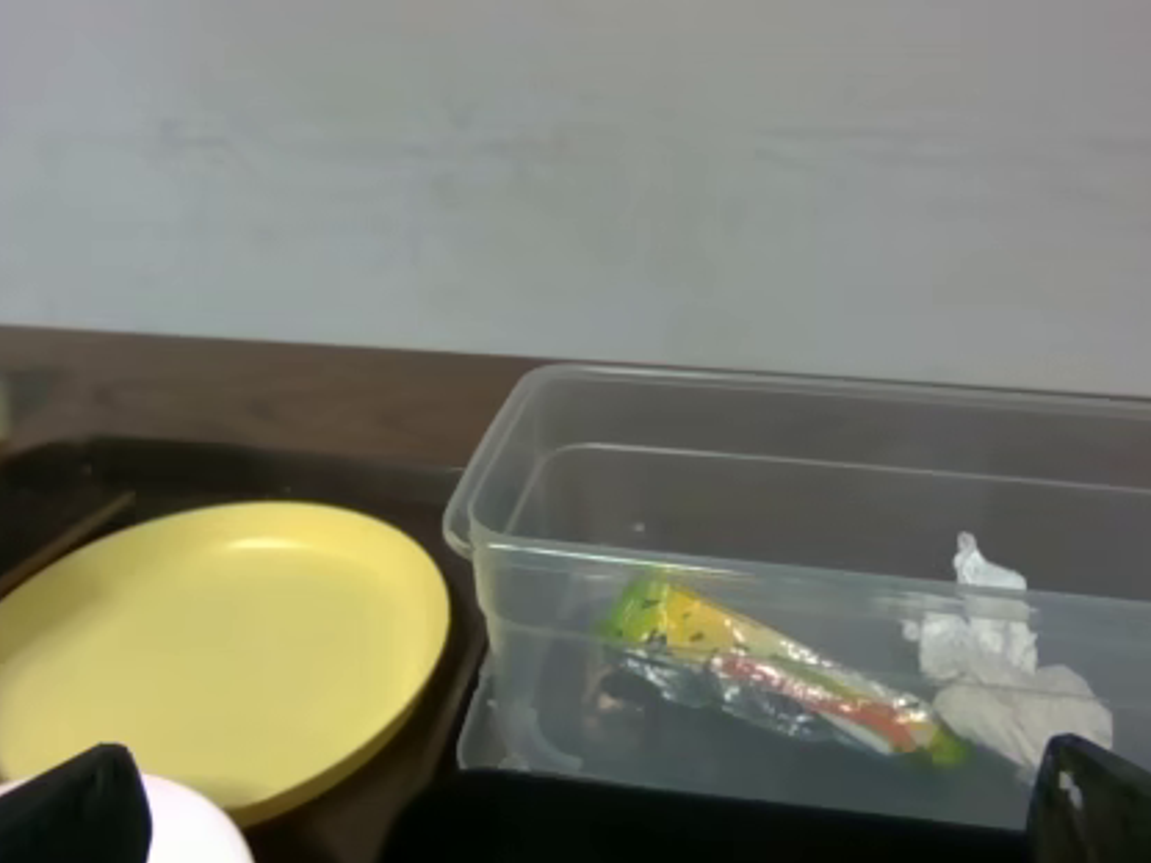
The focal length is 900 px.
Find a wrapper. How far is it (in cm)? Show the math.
Pixel: (717, 662)
Opposite edges: (611, 611), (916, 757)
Size in the image = √((916 - 611)² + (757 - 611)²) = 338 px
Real size ≈ 10.6 cm
Depth = focal length · real size / size in the image = 900 · 10.6 / 338 = 28.2 cm
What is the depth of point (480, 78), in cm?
54.4
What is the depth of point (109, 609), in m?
0.380
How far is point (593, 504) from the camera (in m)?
0.371
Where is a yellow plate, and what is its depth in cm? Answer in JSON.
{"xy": [225, 640], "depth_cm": 36.5}
